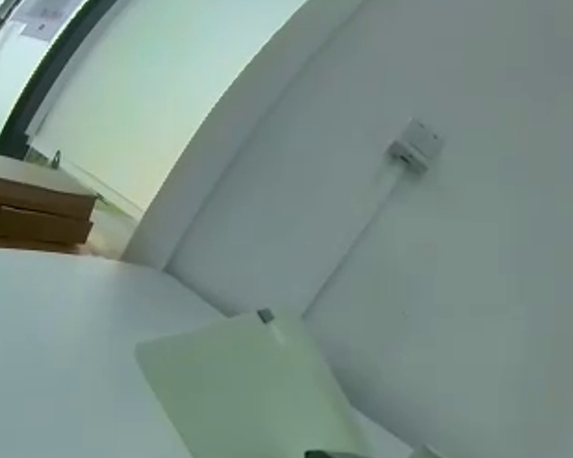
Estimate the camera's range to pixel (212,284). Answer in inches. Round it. 21 inches.
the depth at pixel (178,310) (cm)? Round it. 41 centimetres from the camera.
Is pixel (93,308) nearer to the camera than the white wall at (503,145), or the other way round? I'd say pixel (93,308).
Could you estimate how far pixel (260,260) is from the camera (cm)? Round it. 55 centimetres from the camera.
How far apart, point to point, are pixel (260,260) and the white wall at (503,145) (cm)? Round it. 60 centimetres
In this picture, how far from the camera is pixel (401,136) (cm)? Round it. 54 centimetres, roughly.
